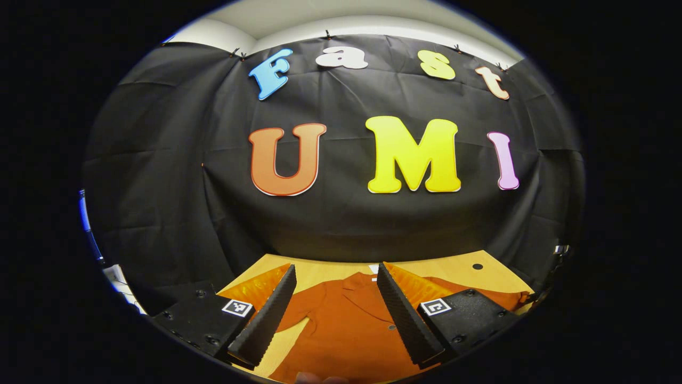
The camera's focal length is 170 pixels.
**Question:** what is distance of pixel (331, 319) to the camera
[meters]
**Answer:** That's 0.306 m.

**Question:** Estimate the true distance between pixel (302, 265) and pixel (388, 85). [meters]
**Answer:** ~0.861 m

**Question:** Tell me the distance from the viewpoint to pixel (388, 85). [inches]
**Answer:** The camera is 19.8 in from pixel (388, 85).

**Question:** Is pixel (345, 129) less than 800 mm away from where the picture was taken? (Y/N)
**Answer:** Y

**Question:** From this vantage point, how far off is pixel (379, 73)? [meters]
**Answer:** Around 0.501 m.

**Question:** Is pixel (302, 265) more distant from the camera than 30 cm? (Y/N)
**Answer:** Y

